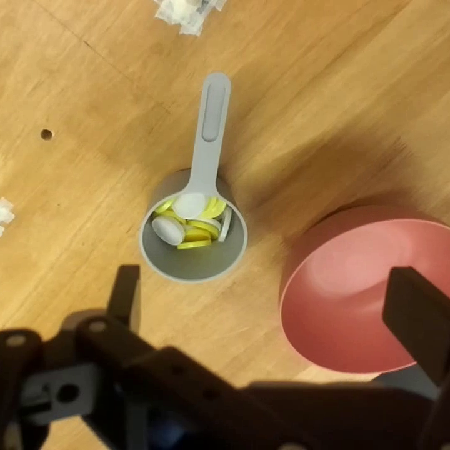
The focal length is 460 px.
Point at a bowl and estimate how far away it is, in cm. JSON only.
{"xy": [348, 312], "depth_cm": 46.1}
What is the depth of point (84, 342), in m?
0.110
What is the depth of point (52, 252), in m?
0.440
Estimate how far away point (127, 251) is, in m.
0.439
